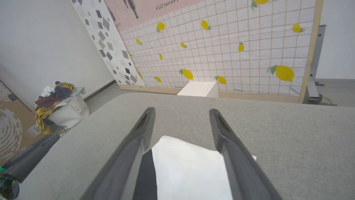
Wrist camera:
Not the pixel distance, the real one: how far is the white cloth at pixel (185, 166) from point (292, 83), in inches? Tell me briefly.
roughly 28 in
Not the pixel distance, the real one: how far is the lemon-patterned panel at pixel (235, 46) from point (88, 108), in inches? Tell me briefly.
roughly 61 in
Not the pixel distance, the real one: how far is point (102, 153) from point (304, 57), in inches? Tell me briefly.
roughly 33 in
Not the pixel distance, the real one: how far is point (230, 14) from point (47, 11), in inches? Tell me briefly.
roughly 74 in
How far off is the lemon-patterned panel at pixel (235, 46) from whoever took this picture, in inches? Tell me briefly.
28 in from the camera.
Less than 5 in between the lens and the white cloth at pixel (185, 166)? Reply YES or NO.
NO.
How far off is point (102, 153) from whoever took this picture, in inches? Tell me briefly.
I'd say 14 in.
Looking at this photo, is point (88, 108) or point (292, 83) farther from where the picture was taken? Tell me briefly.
point (88, 108)
